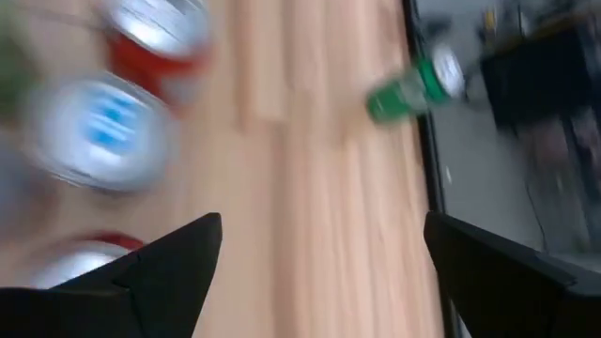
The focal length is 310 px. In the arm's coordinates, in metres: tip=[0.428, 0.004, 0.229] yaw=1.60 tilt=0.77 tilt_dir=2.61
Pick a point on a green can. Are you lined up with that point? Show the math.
Green can: pixel (430, 84)
Where the gripper would land, going straight down: (201, 242)
Offset right in the image: about 0.232 m
Offset up in the image: about 0.189 m
Image right, in the arm's axes = (cos(yaw), sin(yaw)) = (cos(1.60), sin(1.60)) = (-0.029, 1.000)
Image up, in the arm's axes = (-sin(yaw), cos(yaw)) = (-1.000, -0.029)
Move = offset right * image right + offset up * image up = 0.232 * (-0.029, 1.000) + 0.189 * (-1.000, -0.029) = (-0.196, 0.227) m
New position = tip + move = (0.428, 0.004) + (-0.196, 0.227) = (0.232, 0.231) m
Length of the move = sqrt((-0.196)^2 + 0.227^2) = 0.300 m
Lined up (within 0.02 m)? 0.300 >= 0.02, so no
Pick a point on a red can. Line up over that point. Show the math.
Red can: pixel (157, 36)
Where the gripper would land, going straight down: (201, 242)
Offset right in the image: about -0.065 m
Offset up in the image: about 0.103 m
Image right, in the arm's axes = (cos(yaw), sin(yaw)) = (cos(1.60), sin(1.60)) = (-0.029, 1.000)
Image up, in the arm's axes = (-sin(yaw), cos(yaw)) = (-1.000, -0.029)
Move = offset right * image right + offset up * image up = -0.065 * (-0.029, 1.000) + 0.103 * (-1.000, -0.029) = (-0.101, -0.068) m
New position = tip + move = (0.428, 0.004) + (-0.101, -0.068) = (0.327, -0.064) m
Length of the move = sqrt((-0.101)^2 + (-0.068)^2) = 0.122 m
Lined up already (within 0.02 m)? 0.122 >= 0.02, so no
